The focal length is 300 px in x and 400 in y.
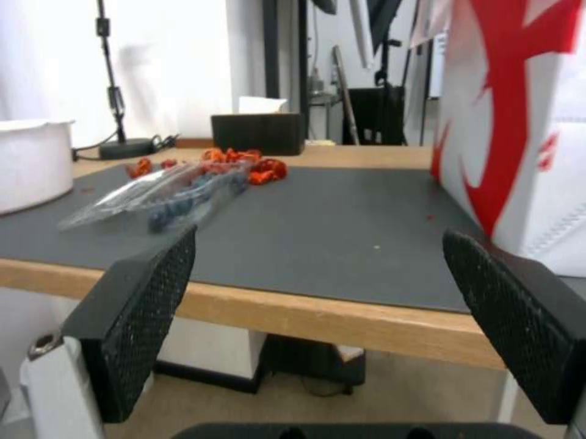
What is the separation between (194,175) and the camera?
1.546ft

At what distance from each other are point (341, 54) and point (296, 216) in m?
2.59

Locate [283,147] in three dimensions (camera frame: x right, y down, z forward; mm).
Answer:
(-23, -140, 743)

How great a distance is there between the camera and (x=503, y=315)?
8.6 centimetres

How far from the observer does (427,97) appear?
2.36 metres

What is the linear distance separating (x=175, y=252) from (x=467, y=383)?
142.2 centimetres

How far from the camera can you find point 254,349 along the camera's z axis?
1.20m

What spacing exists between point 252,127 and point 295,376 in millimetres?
853

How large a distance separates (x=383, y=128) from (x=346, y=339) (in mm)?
1809

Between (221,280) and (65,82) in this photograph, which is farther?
(65,82)

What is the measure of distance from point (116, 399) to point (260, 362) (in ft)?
4.05

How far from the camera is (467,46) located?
327mm

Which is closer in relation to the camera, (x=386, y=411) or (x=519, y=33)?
(x=519, y=33)

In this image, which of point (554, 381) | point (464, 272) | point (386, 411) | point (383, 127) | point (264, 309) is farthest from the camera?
point (383, 127)

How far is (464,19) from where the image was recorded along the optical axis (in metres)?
0.33

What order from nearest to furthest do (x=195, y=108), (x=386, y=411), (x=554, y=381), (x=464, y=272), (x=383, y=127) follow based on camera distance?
1. (x=554, y=381)
2. (x=464, y=272)
3. (x=195, y=108)
4. (x=386, y=411)
5. (x=383, y=127)

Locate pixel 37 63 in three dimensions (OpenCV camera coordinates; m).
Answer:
(-0.883, -0.413, 1.018)

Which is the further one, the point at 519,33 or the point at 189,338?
the point at 189,338

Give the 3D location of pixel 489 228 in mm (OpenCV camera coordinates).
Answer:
(199, 5, 295)

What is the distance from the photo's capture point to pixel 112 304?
0.244 feet

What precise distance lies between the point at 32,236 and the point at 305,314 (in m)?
0.36

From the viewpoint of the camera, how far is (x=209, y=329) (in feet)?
3.86

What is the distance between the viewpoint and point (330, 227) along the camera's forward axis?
35.7 centimetres
